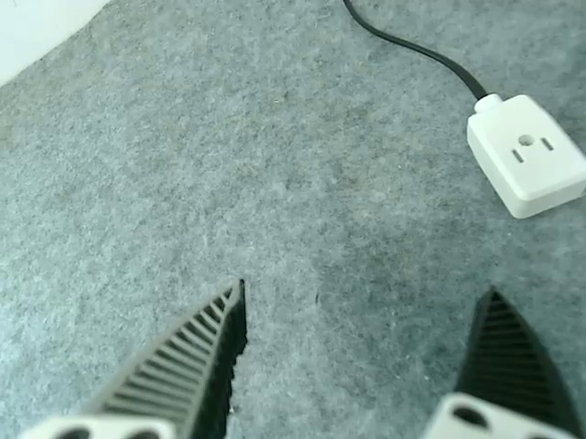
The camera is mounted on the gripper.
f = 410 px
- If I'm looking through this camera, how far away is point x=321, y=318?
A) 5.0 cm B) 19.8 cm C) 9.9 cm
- B
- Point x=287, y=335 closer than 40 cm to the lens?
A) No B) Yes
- B
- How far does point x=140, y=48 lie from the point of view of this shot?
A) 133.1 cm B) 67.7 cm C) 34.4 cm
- C
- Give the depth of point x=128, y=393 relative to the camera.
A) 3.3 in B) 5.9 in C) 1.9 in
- A
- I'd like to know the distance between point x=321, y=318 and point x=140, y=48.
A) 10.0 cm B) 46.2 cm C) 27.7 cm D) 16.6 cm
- C
